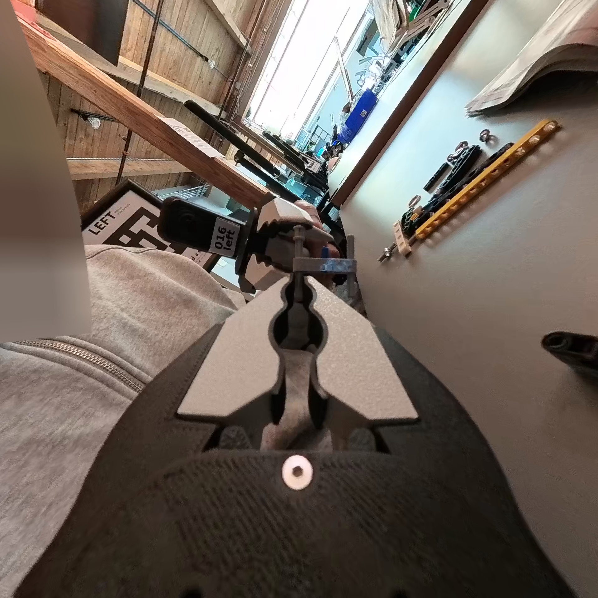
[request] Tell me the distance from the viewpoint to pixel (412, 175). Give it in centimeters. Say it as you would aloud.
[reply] thirty-four centimetres
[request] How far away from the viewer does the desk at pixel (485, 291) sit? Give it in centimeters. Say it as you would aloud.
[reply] fourteen centimetres
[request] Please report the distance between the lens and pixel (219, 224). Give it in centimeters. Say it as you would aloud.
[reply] twenty-seven centimetres
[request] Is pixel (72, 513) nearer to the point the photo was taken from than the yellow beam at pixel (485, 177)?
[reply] yes
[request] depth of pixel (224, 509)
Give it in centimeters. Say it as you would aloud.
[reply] four centimetres
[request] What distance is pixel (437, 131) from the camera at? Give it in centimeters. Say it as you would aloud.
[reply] thirty-five centimetres
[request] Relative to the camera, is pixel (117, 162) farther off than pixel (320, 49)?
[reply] no
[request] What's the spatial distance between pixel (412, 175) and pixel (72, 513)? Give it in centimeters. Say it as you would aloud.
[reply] forty-one centimetres
